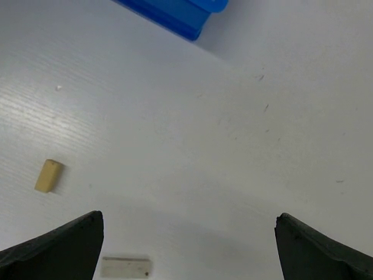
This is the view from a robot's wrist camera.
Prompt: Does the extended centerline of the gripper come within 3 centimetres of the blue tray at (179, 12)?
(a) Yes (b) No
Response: a

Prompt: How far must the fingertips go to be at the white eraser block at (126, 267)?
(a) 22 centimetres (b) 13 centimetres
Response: a

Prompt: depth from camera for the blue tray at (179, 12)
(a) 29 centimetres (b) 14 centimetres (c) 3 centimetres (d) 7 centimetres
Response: a

